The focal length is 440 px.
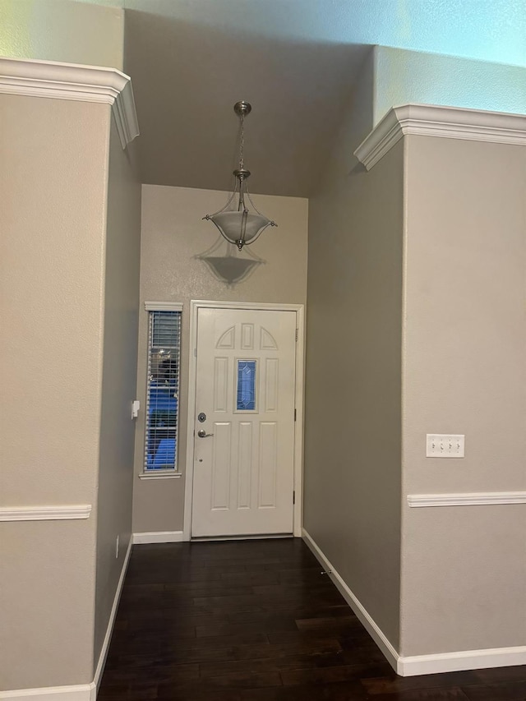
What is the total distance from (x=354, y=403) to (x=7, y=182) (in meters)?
2.16

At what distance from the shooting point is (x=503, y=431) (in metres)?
2.22

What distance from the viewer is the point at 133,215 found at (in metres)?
3.12

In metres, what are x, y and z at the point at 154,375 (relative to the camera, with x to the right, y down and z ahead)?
(-0.90, 0.21, 3.63)

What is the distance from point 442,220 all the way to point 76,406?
6.39 ft

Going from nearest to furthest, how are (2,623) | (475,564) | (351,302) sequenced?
(2,623) → (475,564) → (351,302)

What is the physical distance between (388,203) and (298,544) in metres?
2.74

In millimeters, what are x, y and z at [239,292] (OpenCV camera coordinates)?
(-200, -491, 3754)

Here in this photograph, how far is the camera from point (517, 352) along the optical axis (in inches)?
88.1

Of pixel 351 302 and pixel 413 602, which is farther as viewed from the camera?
pixel 351 302

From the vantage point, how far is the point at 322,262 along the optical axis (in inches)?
136

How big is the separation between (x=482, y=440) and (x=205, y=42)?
2.70 meters

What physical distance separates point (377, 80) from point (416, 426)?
6.51 ft

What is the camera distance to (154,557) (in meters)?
3.31

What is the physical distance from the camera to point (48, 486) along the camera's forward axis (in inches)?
74.9

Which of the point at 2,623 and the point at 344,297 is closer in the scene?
the point at 2,623

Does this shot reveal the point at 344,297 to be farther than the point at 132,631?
Yes

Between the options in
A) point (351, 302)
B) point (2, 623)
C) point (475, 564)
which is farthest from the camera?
point (351, 302)

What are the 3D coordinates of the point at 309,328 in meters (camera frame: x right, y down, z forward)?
(0.40, -0.19, 3.80)

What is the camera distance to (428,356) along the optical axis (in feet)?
7.10

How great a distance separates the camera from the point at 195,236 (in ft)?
12.1

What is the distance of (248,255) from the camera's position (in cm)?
376

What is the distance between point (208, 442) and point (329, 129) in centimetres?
259
